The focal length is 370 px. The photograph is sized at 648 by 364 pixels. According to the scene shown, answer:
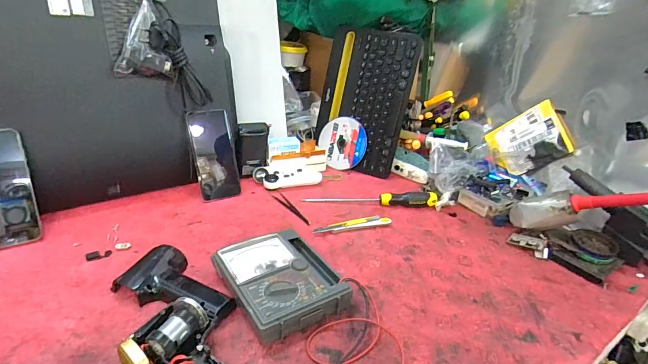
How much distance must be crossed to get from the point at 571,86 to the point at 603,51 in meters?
0.07

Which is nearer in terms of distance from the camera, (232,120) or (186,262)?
(186,262)

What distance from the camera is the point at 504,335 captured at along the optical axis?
1.441 ft

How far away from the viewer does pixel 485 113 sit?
32.54 inches

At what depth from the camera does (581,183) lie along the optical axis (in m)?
0.62

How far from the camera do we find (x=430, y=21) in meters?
0.84

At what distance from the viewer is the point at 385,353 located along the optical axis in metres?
0.41

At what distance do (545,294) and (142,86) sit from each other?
0.68m

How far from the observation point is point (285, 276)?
459 millimetres

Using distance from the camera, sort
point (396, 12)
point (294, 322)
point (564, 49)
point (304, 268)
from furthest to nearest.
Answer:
point (396, 12), point (564, 49), point (304, 268), point (294, 322)

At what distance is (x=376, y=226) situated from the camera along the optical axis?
2.061 feet

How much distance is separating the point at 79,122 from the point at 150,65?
14.2 centimetres

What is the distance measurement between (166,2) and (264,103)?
0.863 ft

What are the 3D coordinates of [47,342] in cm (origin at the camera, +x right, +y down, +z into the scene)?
(-28.5, 16.6, 38.6)

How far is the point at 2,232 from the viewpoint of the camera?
511 millimetres

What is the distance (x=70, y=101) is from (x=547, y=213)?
75.3 cm

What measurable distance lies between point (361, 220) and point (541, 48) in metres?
0.48

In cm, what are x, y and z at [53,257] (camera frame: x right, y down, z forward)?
(-36.6, 10.2, 50.6)

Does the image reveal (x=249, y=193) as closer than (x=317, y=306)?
No

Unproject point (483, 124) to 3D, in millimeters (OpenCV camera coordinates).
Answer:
(353, -127, 826)

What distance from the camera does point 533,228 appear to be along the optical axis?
604mm

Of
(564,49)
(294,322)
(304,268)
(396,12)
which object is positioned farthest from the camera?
(396,12)

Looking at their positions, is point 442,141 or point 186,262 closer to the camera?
point 186,262
